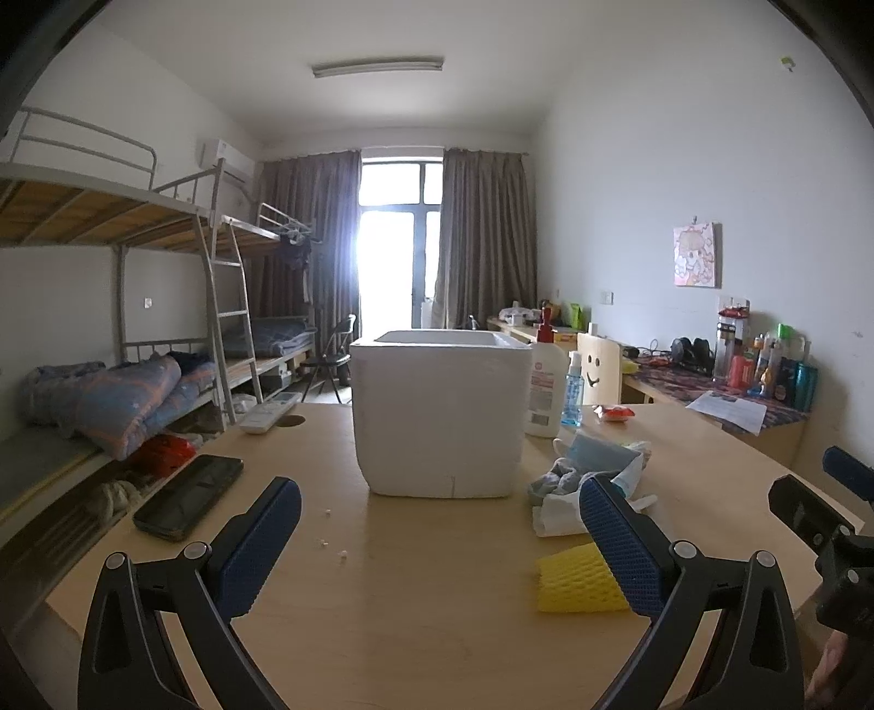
Q1. Is the white foam box at (438,400)'s width under 9.8 inches?
a) No
b) Yes
A1. b) Yes

Q2. For the white remote and the white foam box at (438,400), whose distance to the camera is larger?
a) the white foam box
b) the white remote
A2. b) the white remote

Q3. From this vantage point, how far off is the black phone at (168,516)?
a) 6 inches
b) 14 inches
c) 9 inches
d) 4 inches
A3. c) 9 inches

